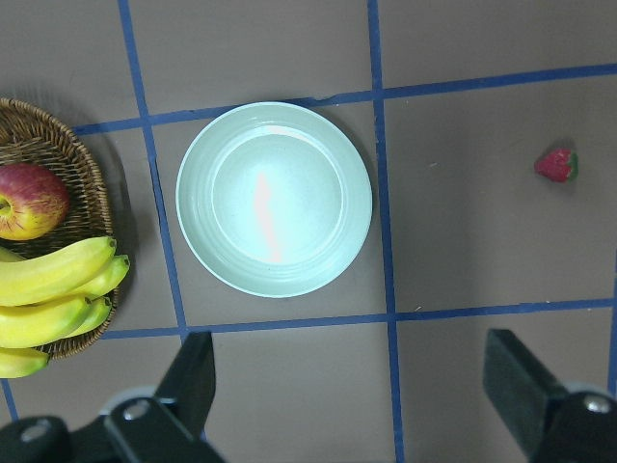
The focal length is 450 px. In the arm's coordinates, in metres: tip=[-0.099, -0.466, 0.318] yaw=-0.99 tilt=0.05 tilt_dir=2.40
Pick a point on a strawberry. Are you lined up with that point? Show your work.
Strawberry: pixel (557, 166)
Going straight down, the gripper lands at: (349, 202)
Error right in the picture ≈ 0.193 m
Error up in the picture ≈ 0.036 m
Picture right, in the arm's axes = (cos(yaw), sin(yaw)) = (cos(-0.99), sin(-0.99)) = (0.549, -0.836)
Picture up, in the arm's axes = (-sin(yaw), cos(yaw)) = (0.836, 0.549)
Move = error right × picture right + error up × picture up = 0.193 × (0.549, -0.836) + 0.036 × (0.836, 0.549) = (0.136, -0.142) m
Target = tip + move = (-0.099, -0.466) + (0.136, -0.142) = (0.037, -0.608) m
Length of the move = √(0.136² + (-0.142)²) = 0.197 m
Lined up (within 0.02 m)? 0.197 ≥ 0.02, so no
